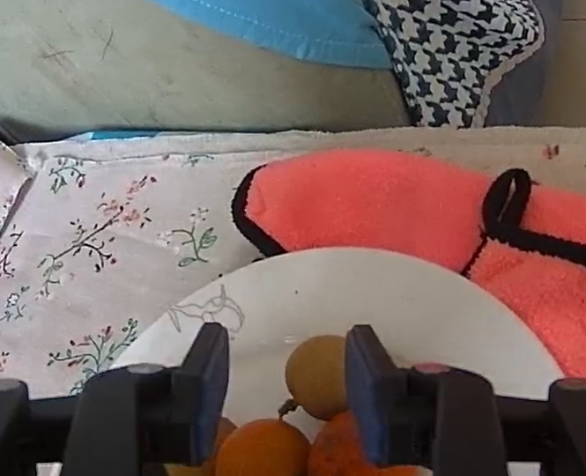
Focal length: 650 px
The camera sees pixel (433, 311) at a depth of two hundred millimetres.
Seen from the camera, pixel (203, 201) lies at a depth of three hundred twenty-four millimetres.
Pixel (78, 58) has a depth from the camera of three hundred fifty millimetres.
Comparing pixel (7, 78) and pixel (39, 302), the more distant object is pixel (7, 78).
